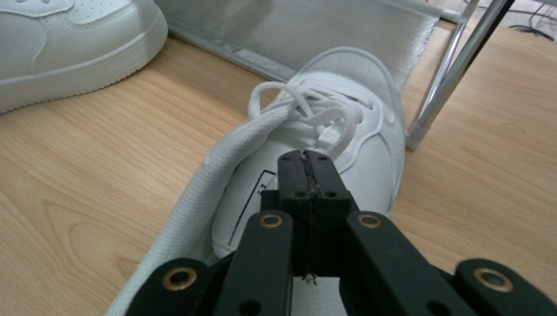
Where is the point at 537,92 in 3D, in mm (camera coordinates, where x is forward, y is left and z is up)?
(313, -287, 71)

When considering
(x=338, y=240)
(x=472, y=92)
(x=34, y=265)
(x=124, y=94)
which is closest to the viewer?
(x=338, y=240)

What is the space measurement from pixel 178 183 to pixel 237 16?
0.24 metres

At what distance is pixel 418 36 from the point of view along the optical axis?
360 mm

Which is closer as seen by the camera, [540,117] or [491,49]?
[540,117]

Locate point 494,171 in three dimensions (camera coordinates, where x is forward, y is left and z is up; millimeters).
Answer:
(244, -186, -12)

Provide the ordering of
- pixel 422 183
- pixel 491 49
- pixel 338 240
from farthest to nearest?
pixel 491 49, pixel 422 183, pixel 338 240

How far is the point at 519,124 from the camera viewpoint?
0.28m

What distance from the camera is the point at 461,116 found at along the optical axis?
0.28 meters

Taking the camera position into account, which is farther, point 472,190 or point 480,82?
point 480,82

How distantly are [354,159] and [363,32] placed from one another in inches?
10.58

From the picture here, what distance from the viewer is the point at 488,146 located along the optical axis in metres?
0.26

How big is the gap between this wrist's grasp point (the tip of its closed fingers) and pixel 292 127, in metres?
0.05

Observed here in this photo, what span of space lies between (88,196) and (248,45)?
219mm

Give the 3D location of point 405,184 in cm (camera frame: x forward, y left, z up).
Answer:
(22.9, -10.2, -2.2)

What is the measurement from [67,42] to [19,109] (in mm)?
76

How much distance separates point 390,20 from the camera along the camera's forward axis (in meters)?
0.38

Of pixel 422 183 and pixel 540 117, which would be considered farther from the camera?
pixel 540 117

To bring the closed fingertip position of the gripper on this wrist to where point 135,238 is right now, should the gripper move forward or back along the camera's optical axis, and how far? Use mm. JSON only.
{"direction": "forward", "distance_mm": 77}

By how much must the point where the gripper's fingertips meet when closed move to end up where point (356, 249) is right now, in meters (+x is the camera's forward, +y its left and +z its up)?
(-0.047, -0.009, -0.015)

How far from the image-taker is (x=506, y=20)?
1699mm

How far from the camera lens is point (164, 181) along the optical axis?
0.22 m

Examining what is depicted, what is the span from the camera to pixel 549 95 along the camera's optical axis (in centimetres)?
31.2

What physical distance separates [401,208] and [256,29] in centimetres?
25.8

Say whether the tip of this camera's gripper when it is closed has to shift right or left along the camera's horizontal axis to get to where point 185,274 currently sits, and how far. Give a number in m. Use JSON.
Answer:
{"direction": "left", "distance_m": 0.027}

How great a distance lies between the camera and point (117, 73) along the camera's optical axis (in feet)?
0.87

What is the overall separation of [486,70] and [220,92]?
306 millimetres
